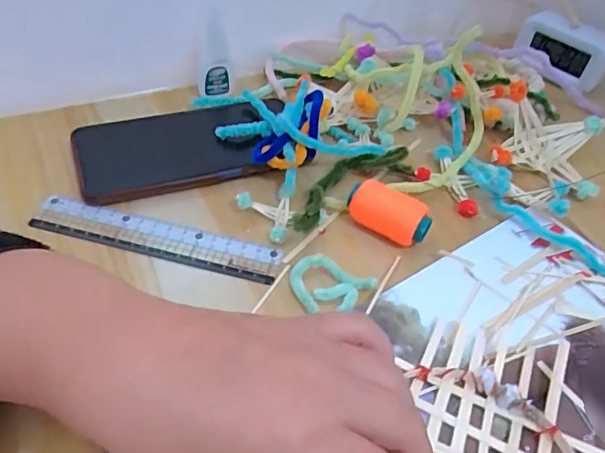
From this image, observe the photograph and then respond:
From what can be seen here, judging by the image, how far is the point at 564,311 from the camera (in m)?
0.311

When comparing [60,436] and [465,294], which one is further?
[465,294]

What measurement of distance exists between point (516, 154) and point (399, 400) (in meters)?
0.279

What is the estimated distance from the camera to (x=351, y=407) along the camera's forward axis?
19.1 cm

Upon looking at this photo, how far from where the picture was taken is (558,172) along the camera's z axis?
40.6 centimetres

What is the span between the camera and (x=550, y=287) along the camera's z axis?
324 mm

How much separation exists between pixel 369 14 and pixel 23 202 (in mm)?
358

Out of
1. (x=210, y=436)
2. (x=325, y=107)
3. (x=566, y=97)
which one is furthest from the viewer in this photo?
(x=566, y=97)

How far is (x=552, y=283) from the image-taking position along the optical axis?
0.327 meters

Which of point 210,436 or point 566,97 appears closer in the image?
point 210,436

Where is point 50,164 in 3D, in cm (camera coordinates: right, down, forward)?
(-17.4, -4.2, 35.5)

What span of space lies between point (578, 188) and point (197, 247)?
0.928 feet

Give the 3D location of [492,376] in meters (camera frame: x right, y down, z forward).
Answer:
(0.097, 0.077, 0.264)

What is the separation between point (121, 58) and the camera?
0.485 meters

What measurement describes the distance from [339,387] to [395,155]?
8.54 inches

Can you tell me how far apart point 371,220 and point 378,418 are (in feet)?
0.541

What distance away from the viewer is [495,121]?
0.440 meters

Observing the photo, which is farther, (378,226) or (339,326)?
(378,226)

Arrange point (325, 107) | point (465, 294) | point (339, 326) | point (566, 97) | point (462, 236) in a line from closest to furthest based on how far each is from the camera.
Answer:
point (339, 326)
point (465, 294)
point (462, 236)
point (325, 107)
point (566, 97)

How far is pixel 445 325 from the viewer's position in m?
0.295

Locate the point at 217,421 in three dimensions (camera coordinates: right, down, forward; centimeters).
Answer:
(-2.9, 6.8, 17.9)

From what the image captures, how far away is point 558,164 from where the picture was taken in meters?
0.413

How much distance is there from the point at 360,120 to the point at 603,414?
0.883 feet
